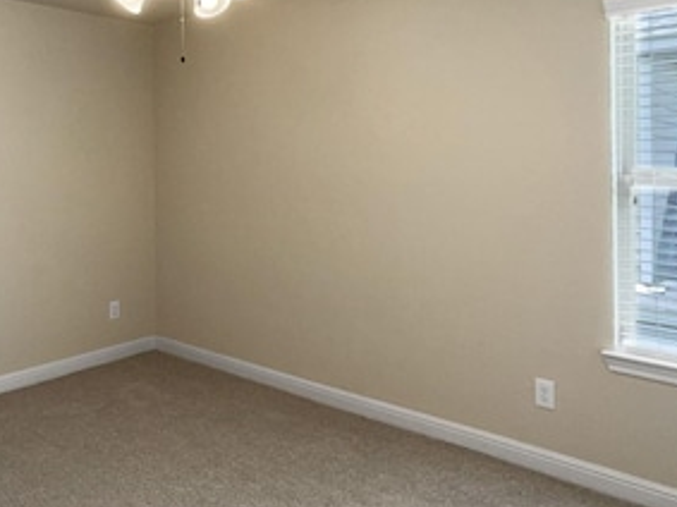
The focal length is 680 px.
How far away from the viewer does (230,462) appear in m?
3.33

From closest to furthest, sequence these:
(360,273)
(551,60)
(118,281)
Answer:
(551,60) < (360,273) < (118,281)

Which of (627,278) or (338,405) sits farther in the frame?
(338,405)

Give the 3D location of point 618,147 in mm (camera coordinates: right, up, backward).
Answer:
(1159, 482, -3120)

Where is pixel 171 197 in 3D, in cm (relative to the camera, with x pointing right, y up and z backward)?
(-122, 41, -477)

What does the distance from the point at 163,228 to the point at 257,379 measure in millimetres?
1269

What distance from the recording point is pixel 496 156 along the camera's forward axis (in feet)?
11.1

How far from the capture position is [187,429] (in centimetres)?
365

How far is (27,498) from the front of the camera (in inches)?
112

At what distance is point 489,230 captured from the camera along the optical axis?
3.46 meters

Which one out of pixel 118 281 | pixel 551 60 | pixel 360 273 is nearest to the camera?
pixel 551 60

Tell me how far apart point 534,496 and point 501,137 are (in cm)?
155

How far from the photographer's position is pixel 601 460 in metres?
3.31

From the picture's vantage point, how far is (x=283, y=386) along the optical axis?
14.3ft

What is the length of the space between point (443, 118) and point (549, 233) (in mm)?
732

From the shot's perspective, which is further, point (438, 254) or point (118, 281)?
point (118, 281)

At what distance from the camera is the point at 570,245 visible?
3.26 m

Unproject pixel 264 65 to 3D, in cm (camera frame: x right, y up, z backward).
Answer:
(-47, 118, -412)

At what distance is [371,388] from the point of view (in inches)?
157

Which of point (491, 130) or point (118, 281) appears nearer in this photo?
point (491, 130)

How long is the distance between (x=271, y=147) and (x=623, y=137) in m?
1.94

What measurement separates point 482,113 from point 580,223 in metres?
0.66

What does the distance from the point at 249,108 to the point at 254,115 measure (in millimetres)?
62
